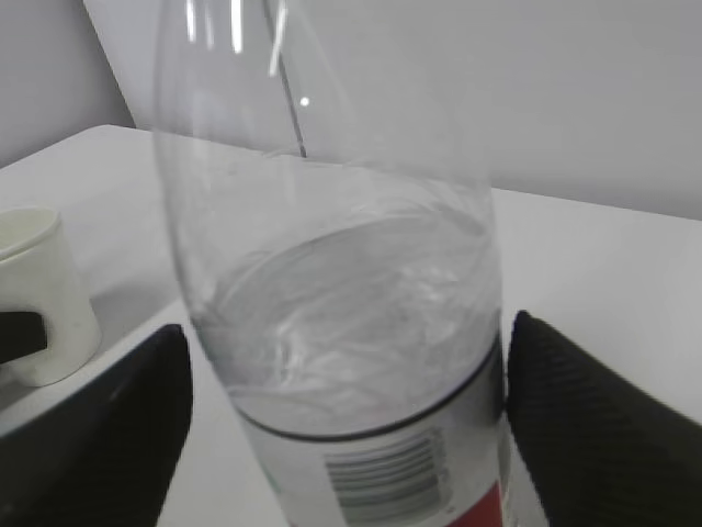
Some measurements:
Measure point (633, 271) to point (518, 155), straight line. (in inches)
5.0 inches
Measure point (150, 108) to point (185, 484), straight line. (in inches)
23.9 inches
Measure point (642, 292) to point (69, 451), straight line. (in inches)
11.1 inches
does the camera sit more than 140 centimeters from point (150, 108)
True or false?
false
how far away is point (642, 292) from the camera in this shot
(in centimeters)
28.1 centimeters
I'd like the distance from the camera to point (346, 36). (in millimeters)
427 millimeters
